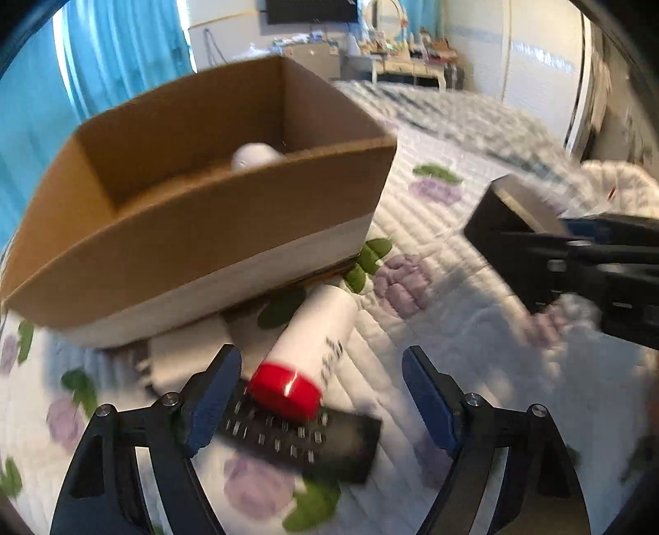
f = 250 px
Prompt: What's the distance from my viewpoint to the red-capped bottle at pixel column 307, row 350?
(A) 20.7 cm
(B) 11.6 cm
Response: (B)

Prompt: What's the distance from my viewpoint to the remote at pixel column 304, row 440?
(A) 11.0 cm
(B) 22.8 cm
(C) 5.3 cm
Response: (A)

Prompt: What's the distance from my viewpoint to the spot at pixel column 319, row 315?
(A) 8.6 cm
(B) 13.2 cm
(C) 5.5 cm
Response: (B)

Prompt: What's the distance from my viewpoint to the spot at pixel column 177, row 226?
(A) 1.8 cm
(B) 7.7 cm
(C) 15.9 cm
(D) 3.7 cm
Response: (B)

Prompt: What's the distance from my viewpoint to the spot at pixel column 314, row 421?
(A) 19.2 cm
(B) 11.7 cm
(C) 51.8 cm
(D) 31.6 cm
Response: (B)

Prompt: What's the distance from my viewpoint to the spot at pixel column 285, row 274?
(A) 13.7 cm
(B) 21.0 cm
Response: (A)

